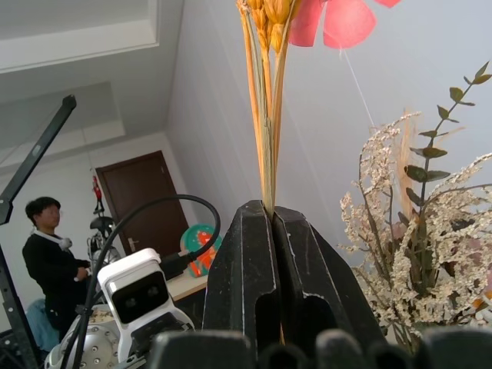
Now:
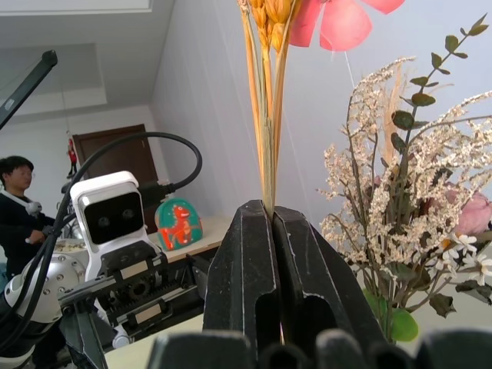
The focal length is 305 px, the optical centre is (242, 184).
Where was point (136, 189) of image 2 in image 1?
[158, 267]
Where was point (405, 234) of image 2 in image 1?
[433, 296]
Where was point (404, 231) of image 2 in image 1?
[431, 293]
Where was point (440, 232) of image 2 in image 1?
[470, 293]
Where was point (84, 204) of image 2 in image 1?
[112, 290]
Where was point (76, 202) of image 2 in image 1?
[104, 287]
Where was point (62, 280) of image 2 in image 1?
[97, 352]
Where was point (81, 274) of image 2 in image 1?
[115, 343]
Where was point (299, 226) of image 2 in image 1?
on the gripper
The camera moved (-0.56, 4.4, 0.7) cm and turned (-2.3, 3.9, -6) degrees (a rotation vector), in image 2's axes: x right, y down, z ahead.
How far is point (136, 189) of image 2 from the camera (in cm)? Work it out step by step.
Match in image 1: (158, 267)
Lens distortion: small
Corrected for the turn = (158, 267) rotated by (2.3, -3.9, 6) degrees = (128, 245)
Disparity in y = 245 − 189 = 56 px
Pixels from centre = 245 − 184 = 61 px
Depth = (focal length × move down − pixels from centre × move ahead) / disparity = (305 × 4.4 − 61 × 0.7) / 56 = (1342 − 42.7) / 56 = 1299.3 / 56 = 23.2 cm
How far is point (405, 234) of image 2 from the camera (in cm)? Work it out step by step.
Match in image 1: (433, 296)
Lens distortion: small
Corrected for the turn = (433, 296) rotated by (2.3, -3.9, 6) degrees = (392, 296)
Disparity in y = 296 − 234 = 62 px
Pixels from centre = 296 − 184 = 112 px
Depth = (focal length × move down − pixels from centre × move ahead) / disparity = (305 × 4.4 − 112 × 0.7) / 62 = (1342 − 78.4) / 62 = 1263.6 / 62 = 20.4 cm
